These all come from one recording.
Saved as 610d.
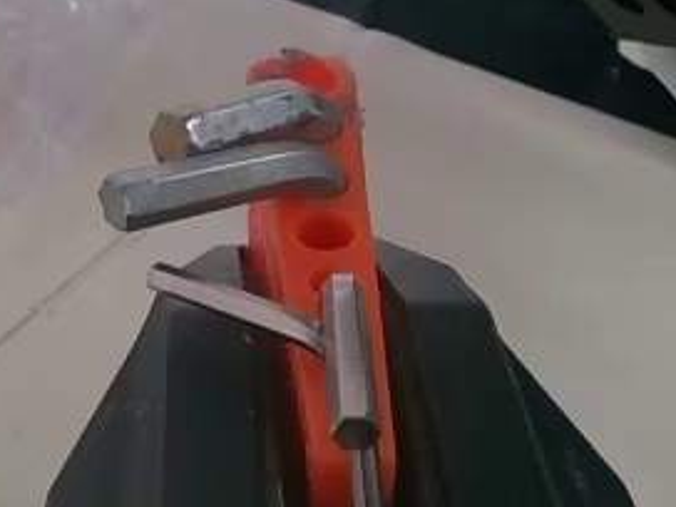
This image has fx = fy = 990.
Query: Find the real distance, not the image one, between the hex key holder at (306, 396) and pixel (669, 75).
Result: 4.0 inches
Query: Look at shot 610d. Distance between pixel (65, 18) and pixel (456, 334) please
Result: 19.7 inches
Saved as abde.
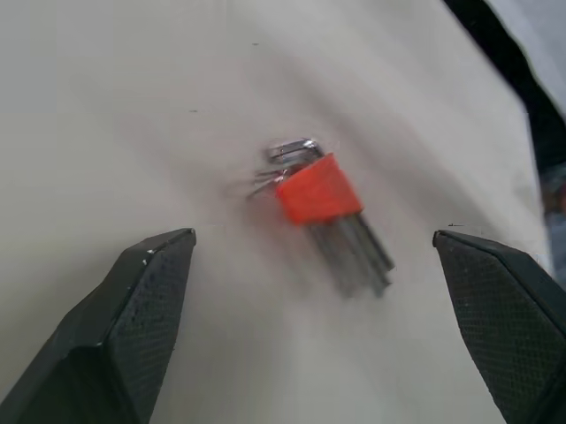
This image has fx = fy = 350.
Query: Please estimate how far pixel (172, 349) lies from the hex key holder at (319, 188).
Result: 2.5 inches
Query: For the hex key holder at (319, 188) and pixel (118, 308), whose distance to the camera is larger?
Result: the hex key holder at (319, 188)
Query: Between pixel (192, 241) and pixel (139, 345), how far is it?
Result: 1.5 inches
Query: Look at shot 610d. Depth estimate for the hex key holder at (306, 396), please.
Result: 2.8 inches
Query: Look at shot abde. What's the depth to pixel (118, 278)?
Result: 2.6 inches
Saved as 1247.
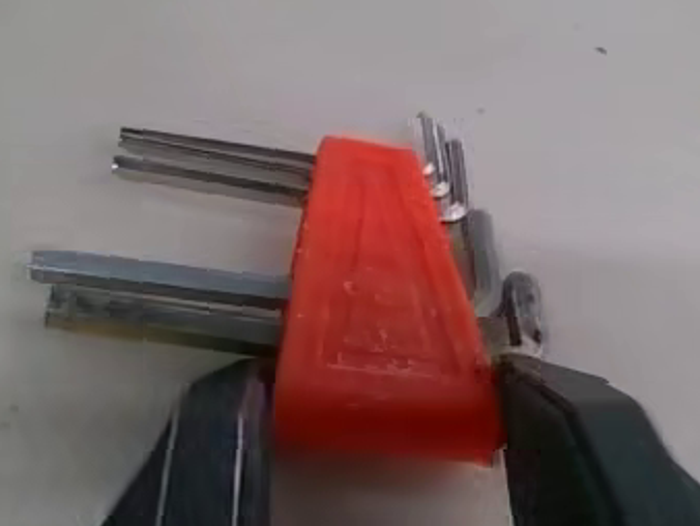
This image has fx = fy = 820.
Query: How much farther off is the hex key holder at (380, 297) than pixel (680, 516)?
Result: 1.4 inches
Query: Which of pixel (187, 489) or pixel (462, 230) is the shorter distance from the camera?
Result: pixel (187, 489)
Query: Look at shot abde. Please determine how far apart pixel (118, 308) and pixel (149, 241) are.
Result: 1.0 inches
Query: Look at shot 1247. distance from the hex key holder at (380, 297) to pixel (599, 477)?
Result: 1.6 inches
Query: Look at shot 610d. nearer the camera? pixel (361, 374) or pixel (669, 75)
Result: pixel (361, 374)
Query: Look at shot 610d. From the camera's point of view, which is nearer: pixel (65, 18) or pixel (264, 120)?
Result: pixel (264, 120)
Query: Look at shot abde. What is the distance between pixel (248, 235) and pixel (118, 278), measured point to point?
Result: 2.0 inches
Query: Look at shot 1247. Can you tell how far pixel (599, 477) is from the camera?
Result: 2.8 inches
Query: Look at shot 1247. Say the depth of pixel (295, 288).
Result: 4.2 inches
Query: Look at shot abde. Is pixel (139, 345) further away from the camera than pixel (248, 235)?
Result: no
